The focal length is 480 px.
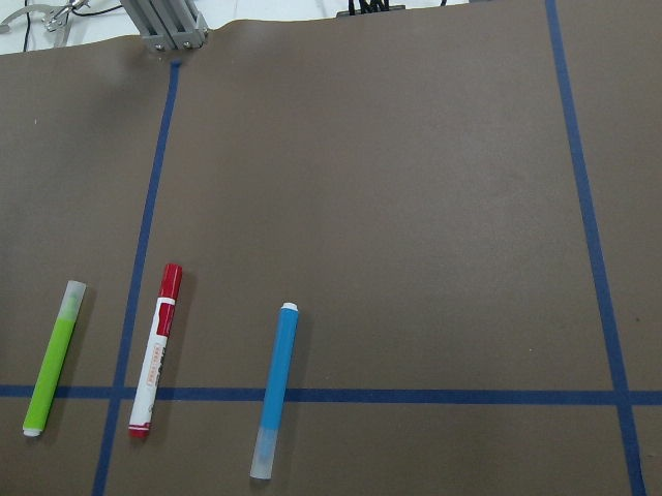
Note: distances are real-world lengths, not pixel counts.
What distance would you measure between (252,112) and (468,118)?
0.22 meters

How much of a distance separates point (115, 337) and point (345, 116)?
0.983ft

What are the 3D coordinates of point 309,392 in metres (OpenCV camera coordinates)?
(-0.017, 0.116, 0.379)

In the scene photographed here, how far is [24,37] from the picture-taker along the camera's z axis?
0.76 meters

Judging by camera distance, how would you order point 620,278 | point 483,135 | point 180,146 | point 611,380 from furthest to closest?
point 180,146 > point 483,135 > point 620,278 > point 611,380

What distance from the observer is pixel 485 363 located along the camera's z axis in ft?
1.21

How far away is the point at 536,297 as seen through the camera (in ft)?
1.25

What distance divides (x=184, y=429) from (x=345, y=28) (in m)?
0.43

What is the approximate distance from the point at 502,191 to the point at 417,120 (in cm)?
10.8

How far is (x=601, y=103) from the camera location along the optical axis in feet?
1.43

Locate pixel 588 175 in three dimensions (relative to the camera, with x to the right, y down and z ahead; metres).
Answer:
(0.222, -0.062, 0.413)

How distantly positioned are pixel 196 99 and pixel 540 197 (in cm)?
36.1

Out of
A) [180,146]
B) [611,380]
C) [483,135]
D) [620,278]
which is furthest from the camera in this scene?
[180,146]

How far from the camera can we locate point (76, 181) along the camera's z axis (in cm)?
49.7

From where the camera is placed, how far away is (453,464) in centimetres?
34.5

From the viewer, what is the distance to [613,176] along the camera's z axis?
1.342 ft

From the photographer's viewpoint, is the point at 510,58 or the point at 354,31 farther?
the point at 354,31

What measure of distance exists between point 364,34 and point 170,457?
448mm

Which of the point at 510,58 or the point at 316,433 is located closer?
the point at 316,433

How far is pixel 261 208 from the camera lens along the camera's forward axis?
1.478 ft

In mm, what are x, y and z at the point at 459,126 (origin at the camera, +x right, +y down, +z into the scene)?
(121, -113, 451)

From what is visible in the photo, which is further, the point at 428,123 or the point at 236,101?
the point at 236,101

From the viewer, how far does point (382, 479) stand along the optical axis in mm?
348
